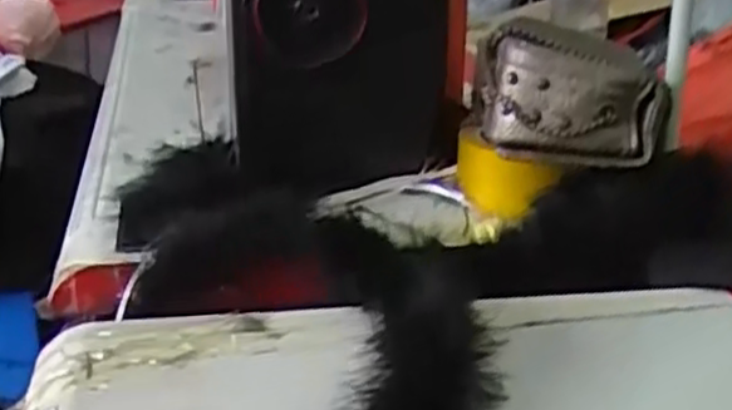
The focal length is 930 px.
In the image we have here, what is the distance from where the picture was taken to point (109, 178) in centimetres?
92.4

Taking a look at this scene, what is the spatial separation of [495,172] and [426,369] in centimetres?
28.1

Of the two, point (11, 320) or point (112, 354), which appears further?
point (11, 320)

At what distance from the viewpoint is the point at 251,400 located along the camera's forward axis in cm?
50.9

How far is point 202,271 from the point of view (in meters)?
0.679

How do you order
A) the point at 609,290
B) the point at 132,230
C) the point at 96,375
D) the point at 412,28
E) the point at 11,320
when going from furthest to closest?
the point at 11,320
the point at 412,28
the point at 132,230
the point at 609,290
the point at 96,375

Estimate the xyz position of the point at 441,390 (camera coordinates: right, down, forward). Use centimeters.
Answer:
(4.0, 9.8, 49.2)

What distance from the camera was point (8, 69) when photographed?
1494 millimetres

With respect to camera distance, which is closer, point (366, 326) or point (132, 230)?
point (366, 326)

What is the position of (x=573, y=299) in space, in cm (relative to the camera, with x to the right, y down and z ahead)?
(13.8, 6.3, 62.7)

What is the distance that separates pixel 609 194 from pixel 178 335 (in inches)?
13.18

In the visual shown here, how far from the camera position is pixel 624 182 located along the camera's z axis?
71.3 centimetres

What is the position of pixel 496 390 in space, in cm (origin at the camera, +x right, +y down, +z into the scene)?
(7.1, 10.1, 50.8)

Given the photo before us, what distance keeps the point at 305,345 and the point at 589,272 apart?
0.215m

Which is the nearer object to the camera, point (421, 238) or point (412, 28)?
point (421, 238)

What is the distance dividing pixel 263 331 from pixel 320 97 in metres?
0.276

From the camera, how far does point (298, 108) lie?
79.0 centimetres

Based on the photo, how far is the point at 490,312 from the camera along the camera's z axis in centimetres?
59.7

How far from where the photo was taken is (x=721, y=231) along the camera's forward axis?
0.752m

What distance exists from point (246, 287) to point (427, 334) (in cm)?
16.6

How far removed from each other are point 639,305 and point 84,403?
358mm

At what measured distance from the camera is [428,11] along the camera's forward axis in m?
0.802

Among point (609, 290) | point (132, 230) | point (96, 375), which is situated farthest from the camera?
point (132, 230)
